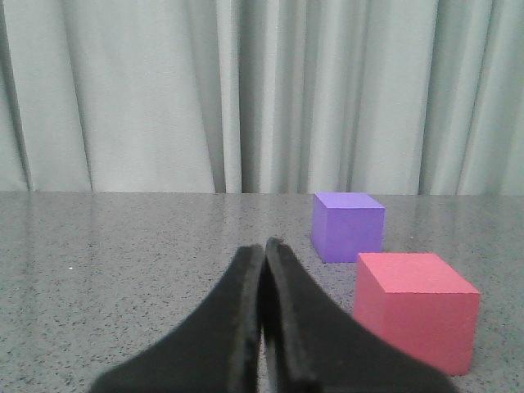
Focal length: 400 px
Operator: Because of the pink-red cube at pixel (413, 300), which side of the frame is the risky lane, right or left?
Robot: right
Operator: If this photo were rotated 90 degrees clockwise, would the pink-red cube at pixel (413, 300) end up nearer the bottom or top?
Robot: bottom
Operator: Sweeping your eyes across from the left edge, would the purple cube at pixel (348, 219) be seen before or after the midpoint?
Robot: after
